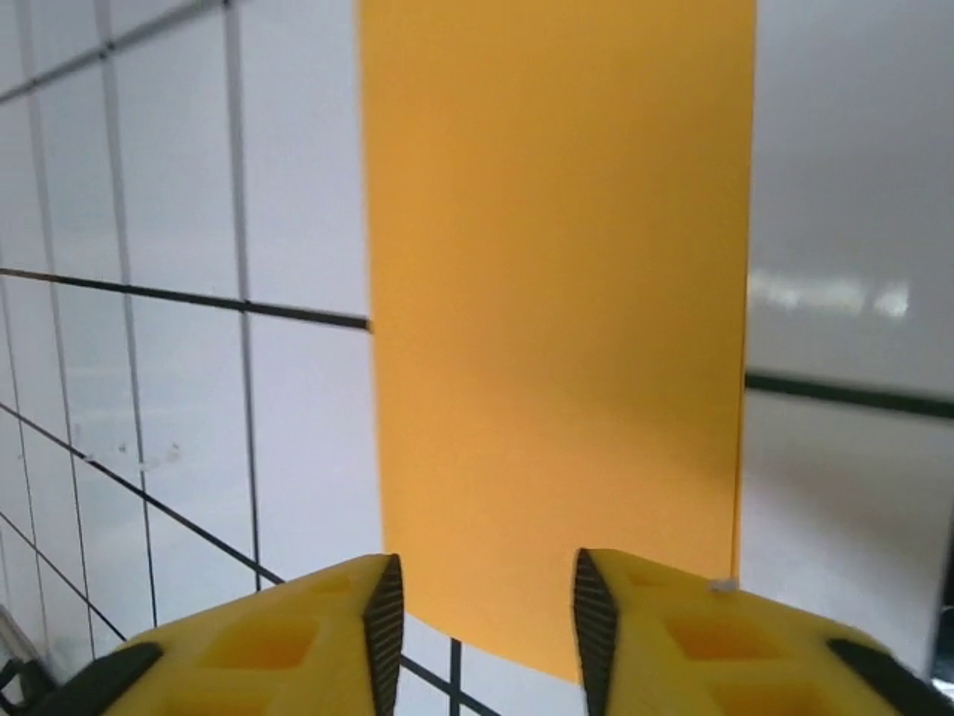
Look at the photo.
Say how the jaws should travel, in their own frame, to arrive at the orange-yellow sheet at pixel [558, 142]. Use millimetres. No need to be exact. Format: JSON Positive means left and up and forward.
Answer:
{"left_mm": -15, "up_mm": 59, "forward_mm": 62}
